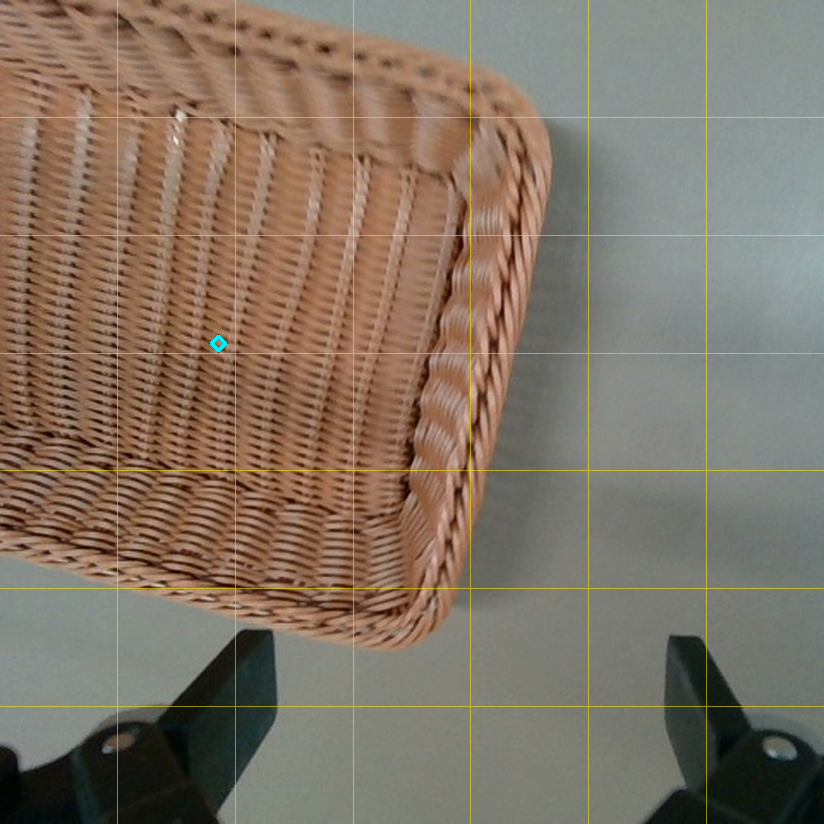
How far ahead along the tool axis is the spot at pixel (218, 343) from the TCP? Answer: 16.8 centimetres.
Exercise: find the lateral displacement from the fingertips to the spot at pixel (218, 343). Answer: Left: 13.4 centimetres.
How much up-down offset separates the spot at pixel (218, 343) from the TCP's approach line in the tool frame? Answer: Up: 8.5 centimetres.
